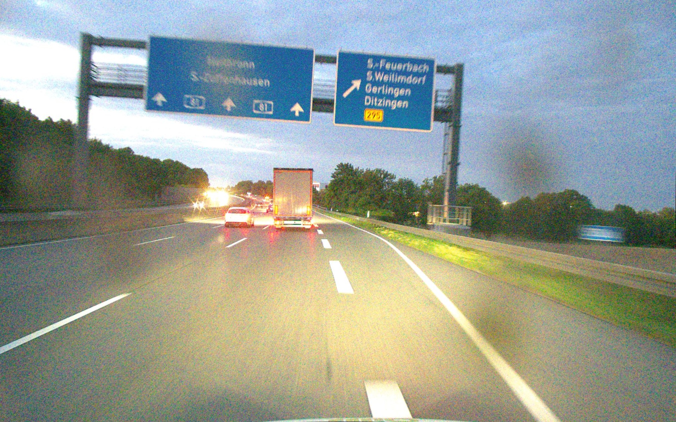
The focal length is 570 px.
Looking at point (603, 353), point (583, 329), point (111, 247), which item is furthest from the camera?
point (111, 247)

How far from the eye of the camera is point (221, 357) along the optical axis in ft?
19.0

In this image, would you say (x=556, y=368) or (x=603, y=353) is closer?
(x=556, y=368)

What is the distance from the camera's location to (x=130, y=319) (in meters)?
7.69

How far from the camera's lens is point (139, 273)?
12.8m

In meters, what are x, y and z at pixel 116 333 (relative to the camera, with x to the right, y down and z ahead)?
(-2.73, 1.44, 6.84)

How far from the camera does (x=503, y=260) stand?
15300 mm

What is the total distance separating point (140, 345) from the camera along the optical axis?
20.5ft

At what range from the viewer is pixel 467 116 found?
31.5 meters

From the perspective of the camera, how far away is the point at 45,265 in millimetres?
13998

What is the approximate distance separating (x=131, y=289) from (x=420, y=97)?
79.6 ft

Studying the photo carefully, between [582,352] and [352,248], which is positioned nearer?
[582,352]

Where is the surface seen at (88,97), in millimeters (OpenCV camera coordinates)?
(-13979, -5773, 31202)

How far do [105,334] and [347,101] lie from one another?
85.8ft

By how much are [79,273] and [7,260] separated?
4.24 metres

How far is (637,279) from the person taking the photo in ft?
28.2

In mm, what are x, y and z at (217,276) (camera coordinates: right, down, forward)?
(-2799, 1449, 12598)

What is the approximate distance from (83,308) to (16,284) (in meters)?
3.21

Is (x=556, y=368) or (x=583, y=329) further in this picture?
(x=583, y=329)

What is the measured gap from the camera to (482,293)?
418 inches

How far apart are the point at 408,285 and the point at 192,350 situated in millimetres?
6291

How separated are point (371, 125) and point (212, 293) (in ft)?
75.0

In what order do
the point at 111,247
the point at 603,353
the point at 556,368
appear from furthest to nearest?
1. the point at 111,247
2. the point at 603,353
3. the point at 556,368
